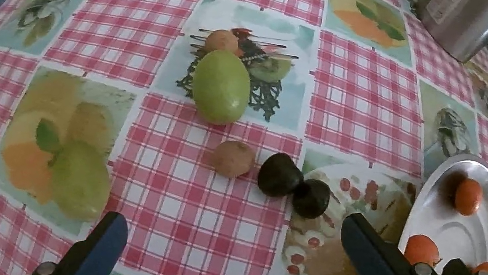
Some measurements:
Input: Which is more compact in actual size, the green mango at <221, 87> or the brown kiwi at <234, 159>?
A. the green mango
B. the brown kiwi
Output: B. the brown kiwi
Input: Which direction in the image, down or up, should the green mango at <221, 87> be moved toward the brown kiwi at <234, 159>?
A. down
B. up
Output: A. down
